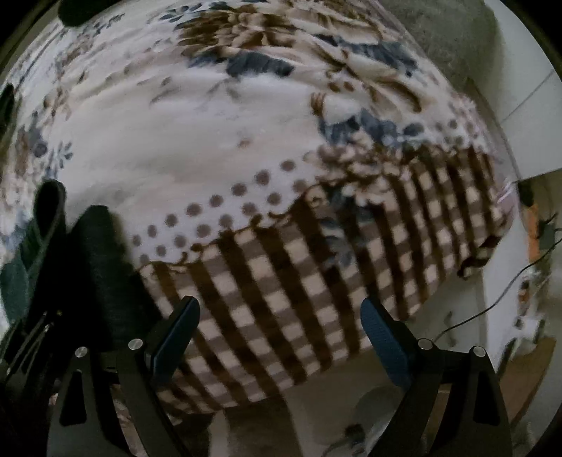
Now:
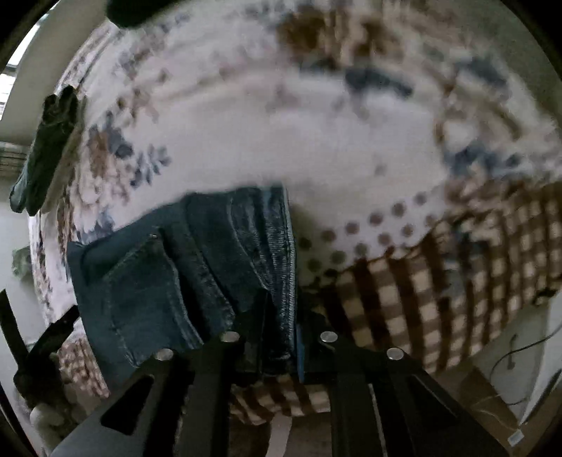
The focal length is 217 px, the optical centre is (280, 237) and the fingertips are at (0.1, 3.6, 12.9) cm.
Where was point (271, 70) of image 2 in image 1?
[166, 64]
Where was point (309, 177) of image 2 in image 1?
[177, 156]
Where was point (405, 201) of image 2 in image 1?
[271, 169]
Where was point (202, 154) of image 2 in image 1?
[95, 145]
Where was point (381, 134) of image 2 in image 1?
[251, 110]
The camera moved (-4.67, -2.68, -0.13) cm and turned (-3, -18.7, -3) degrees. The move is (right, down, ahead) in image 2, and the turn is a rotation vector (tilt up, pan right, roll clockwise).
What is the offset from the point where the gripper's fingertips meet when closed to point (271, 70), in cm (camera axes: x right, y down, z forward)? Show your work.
In image 1: (166, 64)
Lens distortion: too large to triangulate
Depth by eye ≈ 15.5 cm
Right of the camera ≈ -0.8 cm
Down from the camera ≈ -15.4 cm
Offset = (right, down, depth) - fingertips = (-0.8, -15.4, 15.5) - (0.1, 3.6, 12.9) = (-0.9, -19.0, 2.6) cm
Is that point where the fingertips would close? no
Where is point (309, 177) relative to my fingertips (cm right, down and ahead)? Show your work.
In image 1: (177, 156)
Lens distortion: too large to triangulate
Depth by eye ≈ 15.6 cm
Right of the camera ≈ 2.2 cm
Down from the camera ≈ -4.5 cm
Offset = (right, down, depth) - fingertips = (2.2, -4.5, 15.6) - (0.1, 3.6, 12.9) = (2.1, -8.1, 2.7) cm
Is that point where the fingertips would close? no
